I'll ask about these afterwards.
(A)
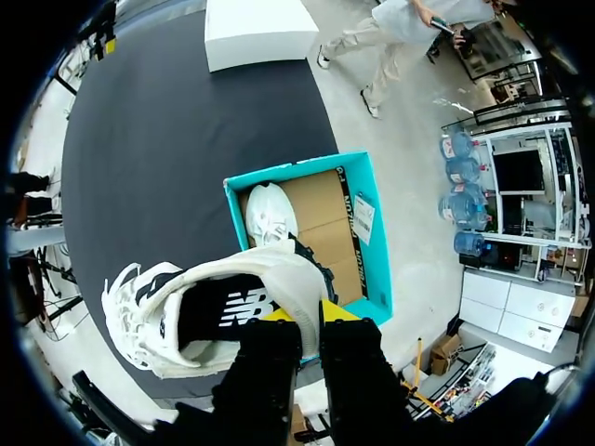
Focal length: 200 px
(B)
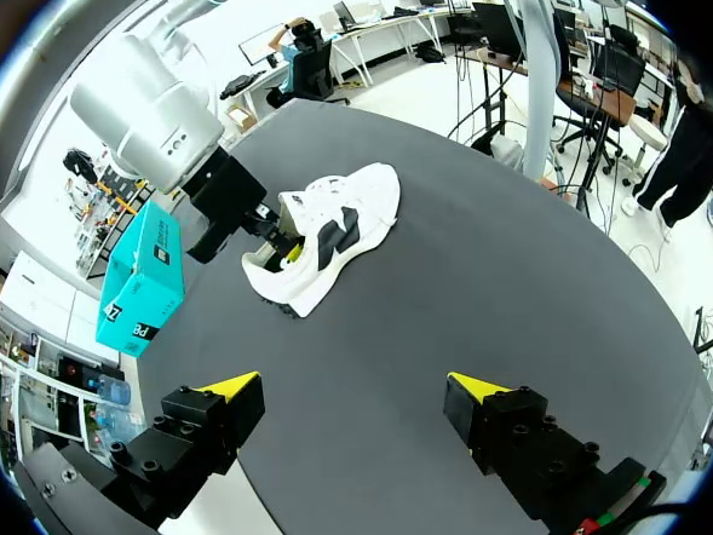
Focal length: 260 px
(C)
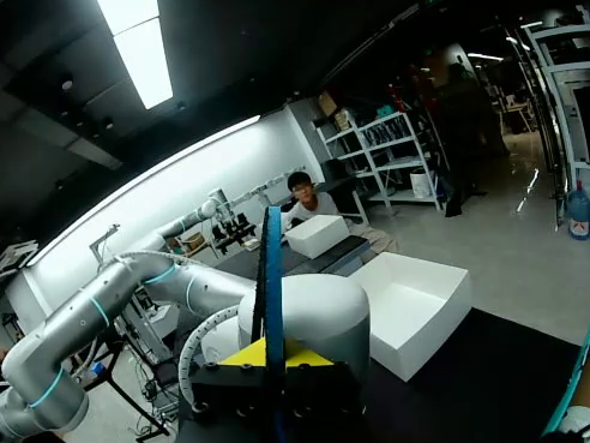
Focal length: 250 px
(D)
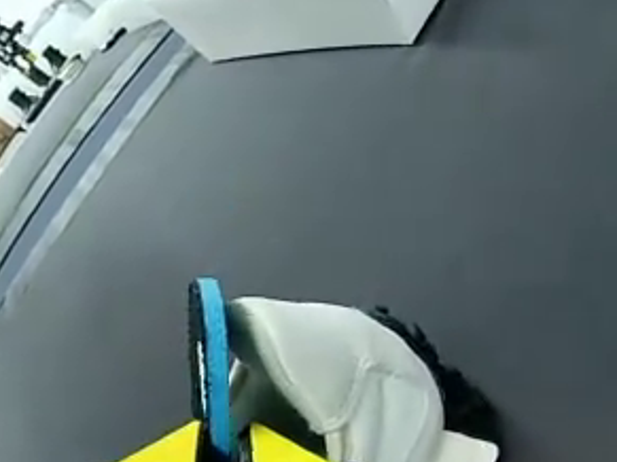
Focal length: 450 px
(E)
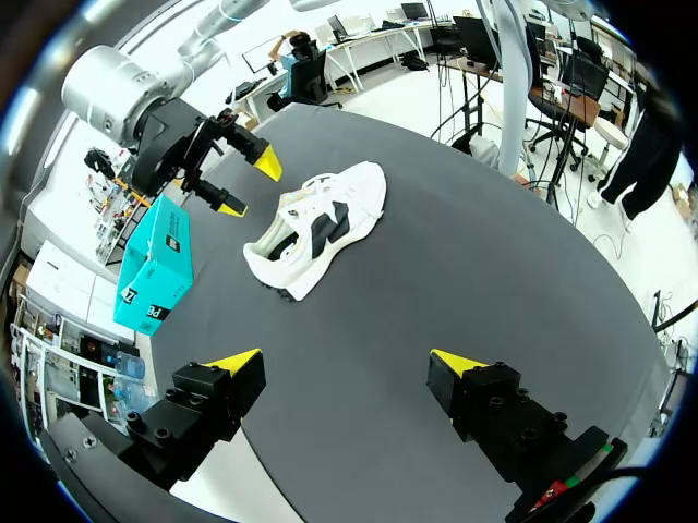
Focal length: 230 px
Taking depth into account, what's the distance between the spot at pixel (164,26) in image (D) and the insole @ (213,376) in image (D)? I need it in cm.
120.7 centimetres
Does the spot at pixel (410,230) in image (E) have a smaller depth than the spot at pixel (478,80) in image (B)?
yes
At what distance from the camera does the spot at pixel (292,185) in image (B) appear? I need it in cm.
56.0 centimetres
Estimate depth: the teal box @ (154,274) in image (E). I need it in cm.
42.9 centimetres
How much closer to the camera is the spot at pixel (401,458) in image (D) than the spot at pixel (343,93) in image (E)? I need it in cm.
246.8 centimetres
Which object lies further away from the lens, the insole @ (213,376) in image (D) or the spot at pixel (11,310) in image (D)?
the spot at pixel (11,310) in image (D)
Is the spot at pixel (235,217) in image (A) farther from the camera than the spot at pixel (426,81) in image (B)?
no
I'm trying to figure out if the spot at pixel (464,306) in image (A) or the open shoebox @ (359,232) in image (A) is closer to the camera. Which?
the open shoebox @ (359,232) in image (A)
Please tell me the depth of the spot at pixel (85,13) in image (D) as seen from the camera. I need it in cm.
316.9 centimetres
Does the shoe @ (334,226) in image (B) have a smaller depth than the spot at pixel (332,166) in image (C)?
yes
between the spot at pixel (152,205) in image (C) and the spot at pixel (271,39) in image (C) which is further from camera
the spot at pixel (152,205) in image (C)
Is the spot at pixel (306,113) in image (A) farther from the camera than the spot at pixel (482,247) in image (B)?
yes
